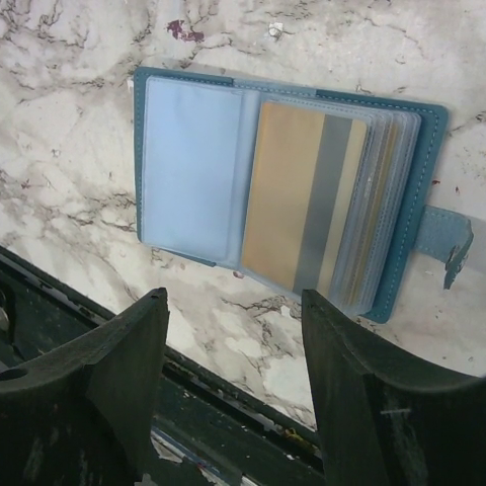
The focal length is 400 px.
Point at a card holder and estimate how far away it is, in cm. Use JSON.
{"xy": [348, 210], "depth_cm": 17.0}
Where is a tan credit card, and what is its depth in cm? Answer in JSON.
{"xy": [308, 149], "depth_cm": 17.3}
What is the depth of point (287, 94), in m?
0.183
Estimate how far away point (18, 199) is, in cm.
34.3
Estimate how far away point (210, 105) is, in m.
0.195
